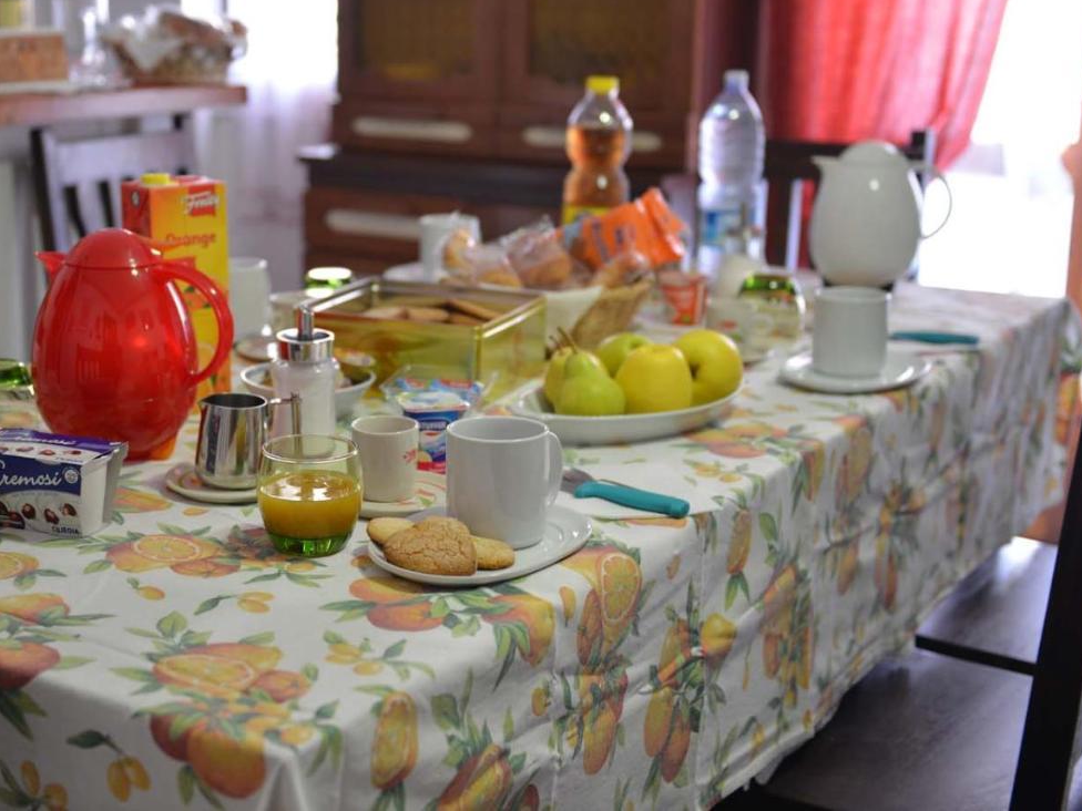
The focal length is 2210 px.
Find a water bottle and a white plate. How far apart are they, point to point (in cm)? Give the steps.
Water bottle: at (728, 173), depth ≈ 331.2 cm
White plate: at (621, 422), depth ≈ 210.5 cm
Offset in the image plane ≈ 43.7 cm
Depth offset = 331.2 - 210.5 = 120.7 cm
Straight-line distance = √(offset in the image plane² + depth offset²) = √(43.7² + 120.7²) = 128.4 cm
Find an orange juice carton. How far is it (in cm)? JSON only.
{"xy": [186, 243], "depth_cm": 220.1}
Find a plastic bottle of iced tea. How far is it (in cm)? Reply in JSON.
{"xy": [596, 150], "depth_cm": 291.0}
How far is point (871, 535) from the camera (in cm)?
222.6
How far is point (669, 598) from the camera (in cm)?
190.9
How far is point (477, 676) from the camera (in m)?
1.708
